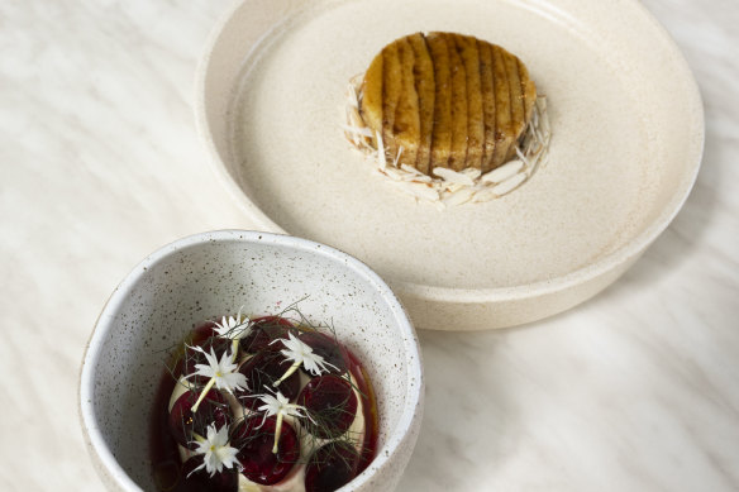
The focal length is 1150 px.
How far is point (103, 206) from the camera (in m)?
0.55
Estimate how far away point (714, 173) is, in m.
0.58
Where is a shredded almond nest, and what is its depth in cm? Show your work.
Pixel: (451, 178)
Edge pixels: (347, 138), (542, 166)
Size in the image = sqrt((542 - 347)^2 + (166 - 138)^2) = 197 px
Actual size: about 9.2 cm
Depth = focal length * actual size / size in the image = 1150 * 9.2 / 197 = 53.7 cm
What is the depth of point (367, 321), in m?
0.42
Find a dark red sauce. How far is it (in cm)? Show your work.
Pixel: (200, 481)
Edge pixels: (149, 433), (375, 412)
Size in the image = sqrt((375 - 149)^2 + (433 - 412)^2) = 227 px
Actual size: about 7.9 cm
Depth = focal length * actual size / size in the image = 1150 * 7.9 / 227 = 40.0 cm
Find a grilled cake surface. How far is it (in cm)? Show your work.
Pixel: (447, 101)
Edge pixels: (361, 89), (532, 111)
Size in the image = sqrt((532 - 361)^2 + (111 - 89)^2) = 172 px
Actual size: about 8.0 cm
Depth = focal length * actual size / size in the image = 1150 * 8.0 / 172 = 53.5 cm
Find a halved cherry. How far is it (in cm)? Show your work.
Pixel: (262, 449)
Edge pixels: (244, 420), (285, 476)
Size in the image = sqrt((285 - 244)^2 + (476 - 420)^2) = 69 px
Actual size: about 2.3 cm
Depth = focal length * actual size / size in the image = 1150 * 2.3 / 69 = 38.3 cm
